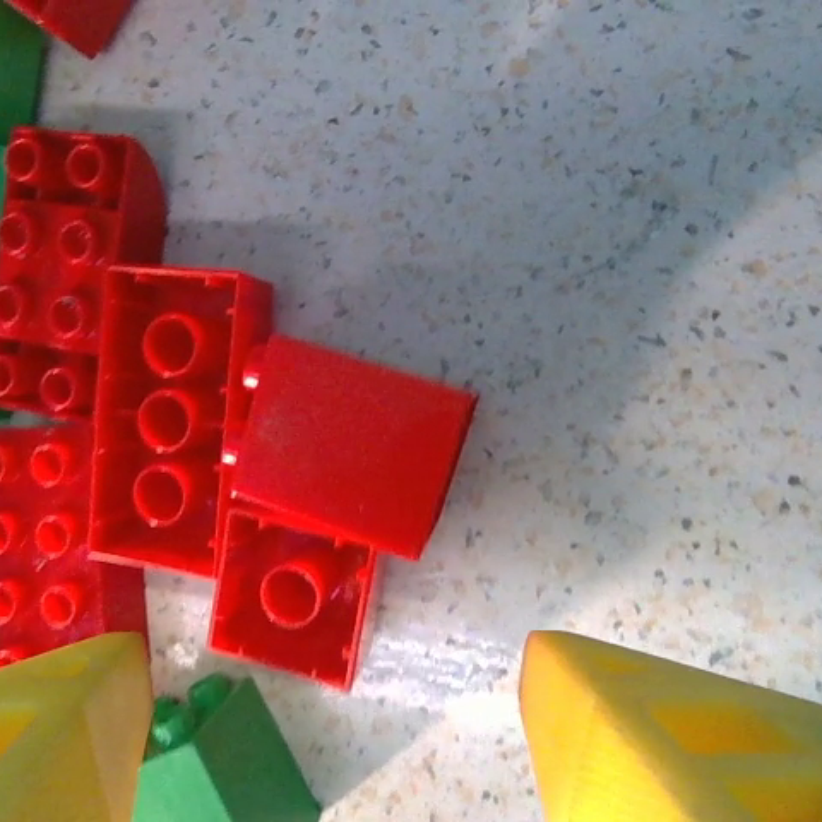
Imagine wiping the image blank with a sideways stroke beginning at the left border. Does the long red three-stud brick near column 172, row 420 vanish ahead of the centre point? Yes.
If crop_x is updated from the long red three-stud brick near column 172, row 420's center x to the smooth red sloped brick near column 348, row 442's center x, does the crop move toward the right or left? Right.
